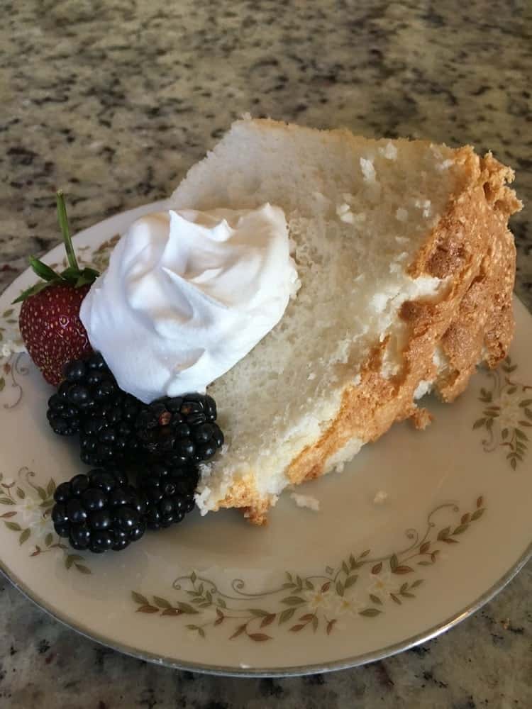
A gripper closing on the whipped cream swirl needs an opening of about 59 millimeters.
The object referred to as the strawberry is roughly 53 millimeters long.
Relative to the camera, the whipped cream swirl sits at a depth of 262 millimeters.
